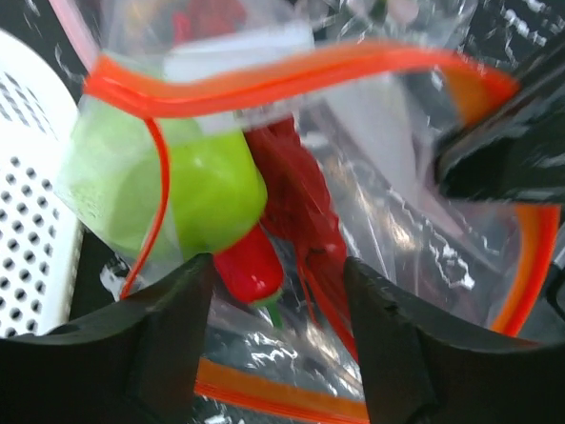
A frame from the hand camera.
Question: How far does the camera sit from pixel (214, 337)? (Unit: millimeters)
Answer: 252 mm

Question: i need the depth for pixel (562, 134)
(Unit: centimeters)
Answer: 6.3 cm

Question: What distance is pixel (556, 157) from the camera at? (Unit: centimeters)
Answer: 6.6 cm

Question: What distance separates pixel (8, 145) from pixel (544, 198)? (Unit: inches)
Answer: 11.5 in

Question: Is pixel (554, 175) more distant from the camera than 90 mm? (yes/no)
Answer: no

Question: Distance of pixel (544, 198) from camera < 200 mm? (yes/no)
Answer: yes

